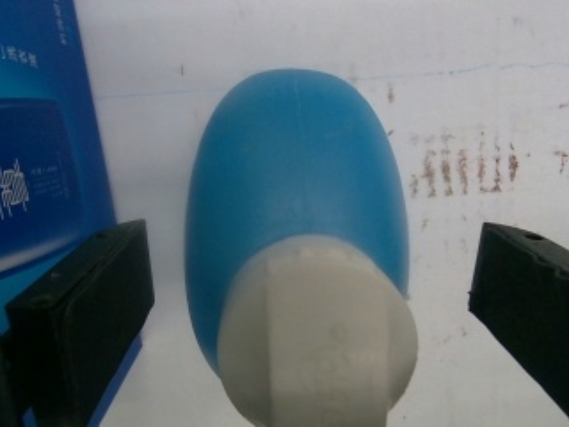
- camera depth of the spot at [160, 54]: 9 inches
- the blue bottle at [296, 198] camera distance: 3 inches
- the spot at [351, 43] distance from viewpoint: 9 inches
- the spot at [530, 363] depth estimate: 3 inches
